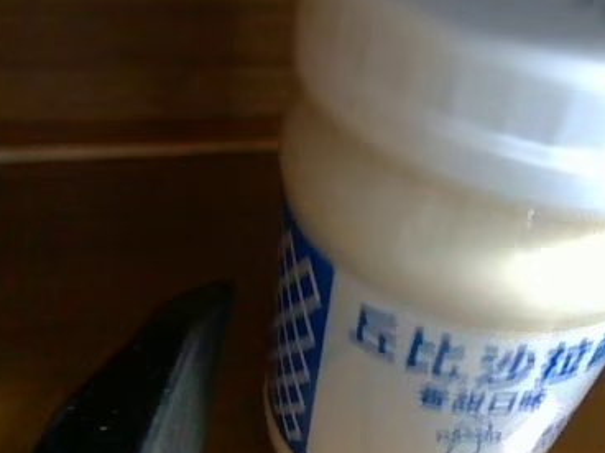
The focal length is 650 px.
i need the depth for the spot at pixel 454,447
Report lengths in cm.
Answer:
Looks like 9.1 centimetres.
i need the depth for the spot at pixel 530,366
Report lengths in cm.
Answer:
Looks like 8.0 centimetres.
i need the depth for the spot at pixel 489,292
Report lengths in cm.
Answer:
Looks like 7.1 centimetres.
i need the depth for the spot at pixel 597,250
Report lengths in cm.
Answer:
Looks like 7.0 centimetres.
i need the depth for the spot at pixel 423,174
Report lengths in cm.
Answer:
Looks like 6.7 centimetres.
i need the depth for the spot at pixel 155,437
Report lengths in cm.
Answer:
Looks like 7.4 centimetres.
